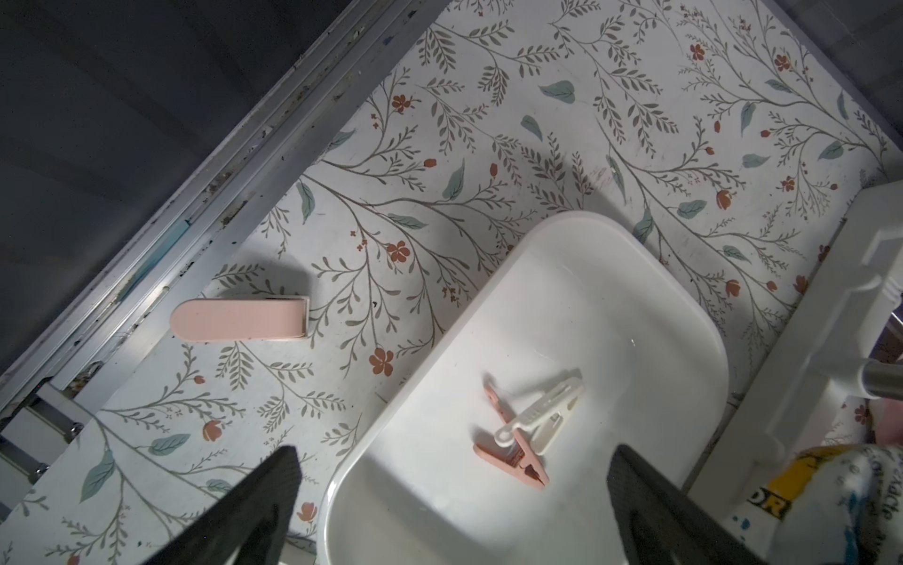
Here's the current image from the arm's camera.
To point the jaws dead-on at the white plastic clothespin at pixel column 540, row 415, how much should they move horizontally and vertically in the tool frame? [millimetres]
The gripper should go 61 millimetres right and 88 millimetres down.
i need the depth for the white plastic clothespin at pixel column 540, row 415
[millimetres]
It's roughly 219 millimetres from the lens.
